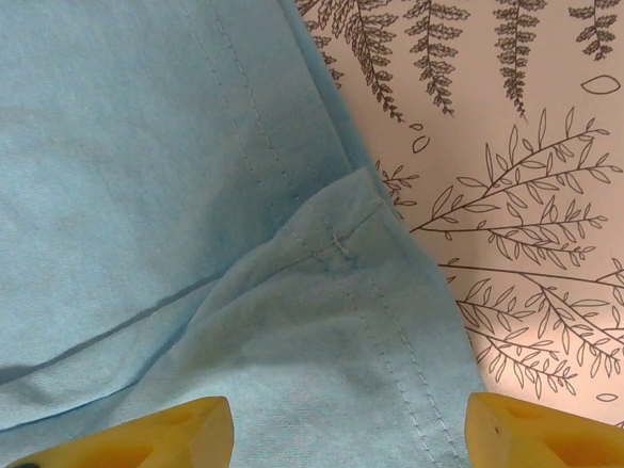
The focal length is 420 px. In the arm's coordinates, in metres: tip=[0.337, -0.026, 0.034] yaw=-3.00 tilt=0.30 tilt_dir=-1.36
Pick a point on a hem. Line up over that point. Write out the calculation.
Hem: at (393, 316)
Spot straight below the gripper: (350, 384)
Gap right in the image ≈ 0.012 m
Gap up in the image ≈ 0.018 m
Image right, in the arm's axes = (cos(yaw), sin(yaw)) = (cos(-3.00), sin(-3.00)) = (-0.990, -0.141)
Image up, in the arm's axes = (-sin(yaw), cos(yaw)) = (0.141, -0.990)
Move = gap right * image right + gap up * image up = 0.012 * (-0.990, -0.141) + 0.018 * (0.141, -0.990) = (-0.009, -0.020) m
Goal = tip + move = (0.337, -0.026) + (-0.009, -0.020) = (0.328, -0.046) m
Length of the move = sqrt((-0.009)^2 + (-0.020)^2) = 0.022 m
Lined up before moving (within 0.02 m)? 0.022 >= 0.02, so no
